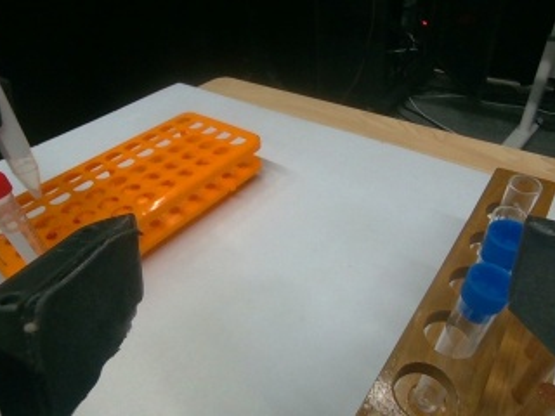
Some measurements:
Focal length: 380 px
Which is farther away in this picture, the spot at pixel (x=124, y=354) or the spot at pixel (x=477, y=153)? My answer is the spot at pixel (x=477, y=153).
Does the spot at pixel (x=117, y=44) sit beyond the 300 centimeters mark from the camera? No.
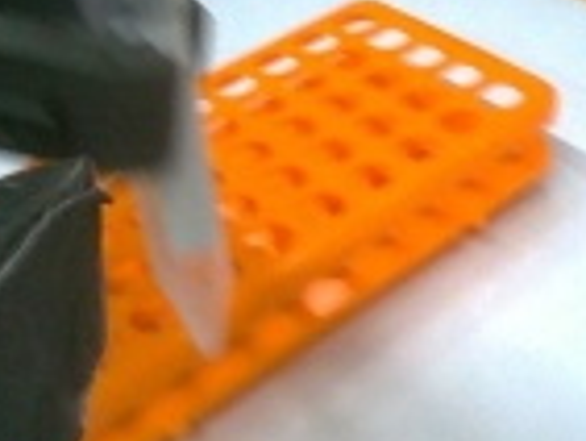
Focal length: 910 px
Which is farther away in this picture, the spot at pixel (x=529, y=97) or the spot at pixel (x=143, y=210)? My answer is the spot at pixel (x=529, y=97).
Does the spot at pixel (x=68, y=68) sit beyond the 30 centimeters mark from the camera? No.
